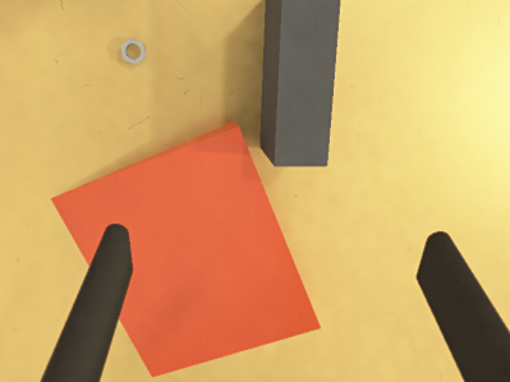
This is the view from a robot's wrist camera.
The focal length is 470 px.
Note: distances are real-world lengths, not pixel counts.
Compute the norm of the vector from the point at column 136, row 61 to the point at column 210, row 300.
11.8 centimeters
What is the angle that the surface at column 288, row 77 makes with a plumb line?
90°
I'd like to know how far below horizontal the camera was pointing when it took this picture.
71°
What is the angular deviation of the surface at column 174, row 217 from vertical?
79°
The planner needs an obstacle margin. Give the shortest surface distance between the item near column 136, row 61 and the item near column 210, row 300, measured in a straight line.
4.0 centimeters
